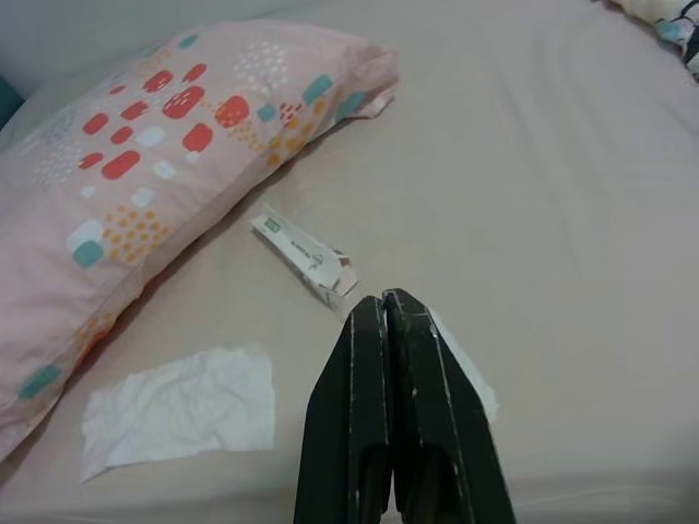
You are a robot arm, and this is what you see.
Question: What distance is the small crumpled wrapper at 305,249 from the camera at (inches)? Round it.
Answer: ~17 in

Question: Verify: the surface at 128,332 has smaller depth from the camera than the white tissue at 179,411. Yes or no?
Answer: No

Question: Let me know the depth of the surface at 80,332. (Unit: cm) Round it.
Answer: ~42 cm

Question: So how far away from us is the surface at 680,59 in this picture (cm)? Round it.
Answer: ~54 cm

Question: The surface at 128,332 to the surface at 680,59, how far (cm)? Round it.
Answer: ~71 cm

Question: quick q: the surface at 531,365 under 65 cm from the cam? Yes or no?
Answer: Yes

